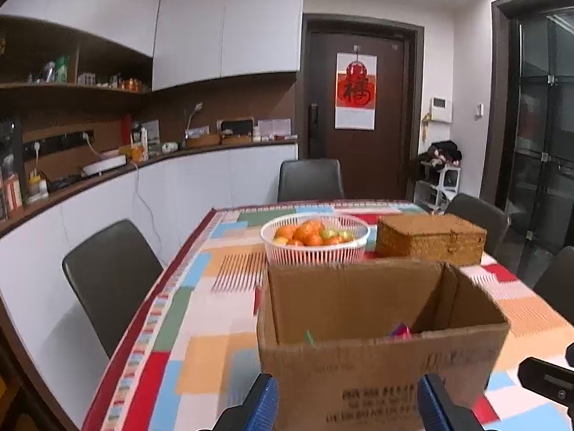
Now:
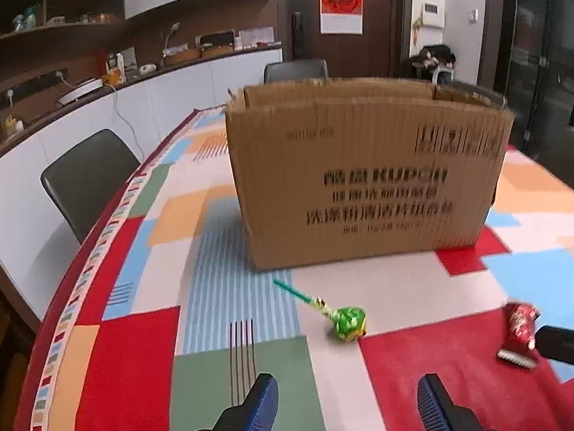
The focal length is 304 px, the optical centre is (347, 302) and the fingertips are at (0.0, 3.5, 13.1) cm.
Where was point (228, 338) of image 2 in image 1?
out of view
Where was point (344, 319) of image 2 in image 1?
out of view
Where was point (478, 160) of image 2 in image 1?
[476, 366]
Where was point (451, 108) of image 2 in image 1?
[454, 336]
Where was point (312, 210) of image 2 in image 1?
[331, 413]
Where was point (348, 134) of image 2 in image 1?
[364, 366]
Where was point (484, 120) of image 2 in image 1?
[485, 338]
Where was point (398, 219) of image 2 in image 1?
[402, 414]
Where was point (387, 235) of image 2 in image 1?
[392, 423]
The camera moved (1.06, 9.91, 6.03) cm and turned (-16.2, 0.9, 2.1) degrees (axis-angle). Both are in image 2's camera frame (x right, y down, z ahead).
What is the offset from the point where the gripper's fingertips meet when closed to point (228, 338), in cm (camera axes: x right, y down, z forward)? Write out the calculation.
Match in image 1: out of view, so can't triangulate
Depth by eye ~ 22.6 cm
Right of the camera ~ -9.4 cm
Down from the camera ~ 2.8 cm
From the fingertips = (right, down, depth) - fingertips = (-9.4, 2.8, 22.6) - (0.0, 3.5, 13.1) = (-9.4, -0.7, 9.5) cm
Would the fingertips close on that exact spot? no
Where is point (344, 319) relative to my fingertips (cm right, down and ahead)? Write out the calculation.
Match in image 1: out of view, so can't triangulate
Depth by eye ~ 21.2 cm
Right of the camera = (x - centre x) * depth / focal length = (344 - 347) * 21.2 / 304 = -0.2 cm
Down from the camera = (y - centre y) * depth / focal length = (319 - 302) * 21.2 / 304 = 1.2 cm
From the fingertips = (right, down, depth) - fingertips = (-0.2, 1.2, 21.2) - (0.0, 3.5, 13.1) = (-0.2, -2.3, 8.1) cm
Would the fingertips close on that exact spot? no
